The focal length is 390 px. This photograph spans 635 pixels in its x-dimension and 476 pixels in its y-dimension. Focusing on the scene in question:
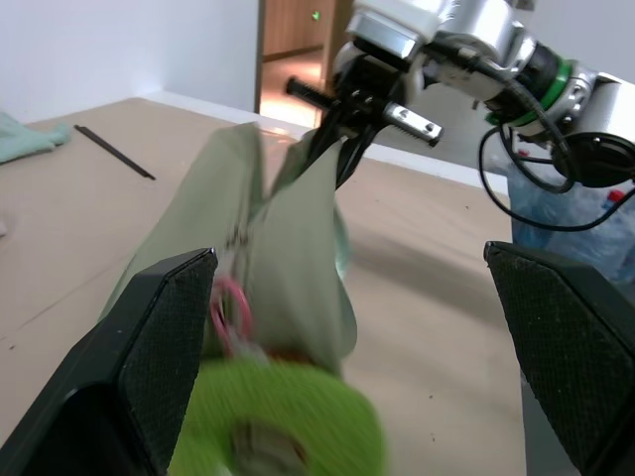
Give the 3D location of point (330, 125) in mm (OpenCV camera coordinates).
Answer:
(4, -77, 268)

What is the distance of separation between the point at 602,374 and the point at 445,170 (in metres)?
0.668

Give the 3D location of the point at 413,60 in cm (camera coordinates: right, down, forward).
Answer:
(5.4, -10.8, 23.8)

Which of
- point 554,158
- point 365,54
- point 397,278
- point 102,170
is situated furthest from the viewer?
point 102,170

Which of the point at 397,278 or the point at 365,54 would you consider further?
the point at 397,278

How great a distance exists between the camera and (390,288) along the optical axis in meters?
0.390

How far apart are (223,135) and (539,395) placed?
205 mm

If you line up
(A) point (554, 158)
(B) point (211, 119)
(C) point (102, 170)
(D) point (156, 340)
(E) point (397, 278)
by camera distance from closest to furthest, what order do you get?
(D) point (156, 340) < (A) point (554, 158) < (E) point (397, 278) < (C) point (102, 170) < (B) point (211, 119)

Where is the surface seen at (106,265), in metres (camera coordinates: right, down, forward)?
(-0.204, 0.026, 0.357)

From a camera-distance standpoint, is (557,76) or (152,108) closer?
(557,76)

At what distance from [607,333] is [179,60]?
1001 mm

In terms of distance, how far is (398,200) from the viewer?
554 mm

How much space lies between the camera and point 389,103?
0.257 meters

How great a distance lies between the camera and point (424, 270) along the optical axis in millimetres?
424

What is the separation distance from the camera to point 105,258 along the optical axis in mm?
364

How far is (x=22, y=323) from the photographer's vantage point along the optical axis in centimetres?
29.3

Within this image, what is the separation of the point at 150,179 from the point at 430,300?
1.245 feet

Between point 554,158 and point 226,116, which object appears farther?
point 226,116

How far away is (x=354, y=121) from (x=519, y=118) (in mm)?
143

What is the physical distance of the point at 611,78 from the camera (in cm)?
29.9

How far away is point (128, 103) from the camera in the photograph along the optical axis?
0.760 meters

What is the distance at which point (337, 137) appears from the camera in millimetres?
274

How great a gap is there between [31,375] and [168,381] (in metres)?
0.263
